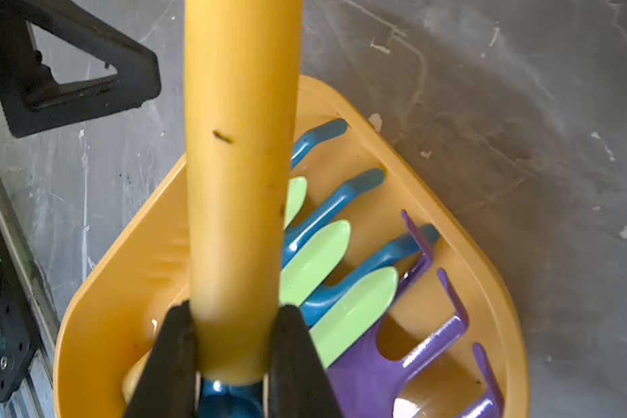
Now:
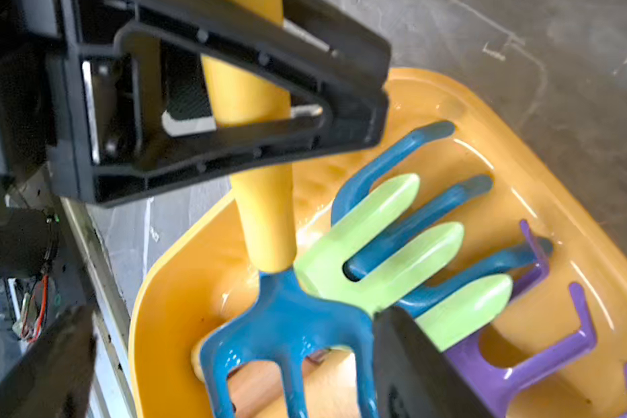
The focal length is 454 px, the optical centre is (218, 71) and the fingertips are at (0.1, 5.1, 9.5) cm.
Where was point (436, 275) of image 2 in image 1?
[332, 274]
